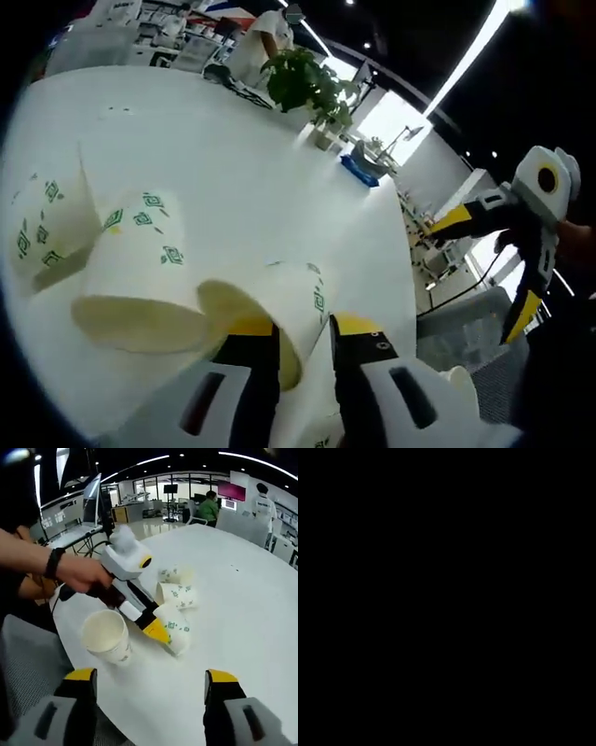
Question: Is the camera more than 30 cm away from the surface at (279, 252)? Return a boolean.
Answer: False

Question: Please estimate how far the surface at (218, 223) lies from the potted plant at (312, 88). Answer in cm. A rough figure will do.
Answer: 57 cm.

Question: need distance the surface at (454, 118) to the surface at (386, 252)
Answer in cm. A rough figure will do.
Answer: 564 cm.

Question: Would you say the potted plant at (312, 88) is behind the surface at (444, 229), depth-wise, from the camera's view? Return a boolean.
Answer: True

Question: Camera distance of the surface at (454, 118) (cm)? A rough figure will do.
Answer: 344 cm.

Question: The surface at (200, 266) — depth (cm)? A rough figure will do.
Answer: 14 cm.

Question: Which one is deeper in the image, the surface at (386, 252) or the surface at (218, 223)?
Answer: The surface at (386, 252).

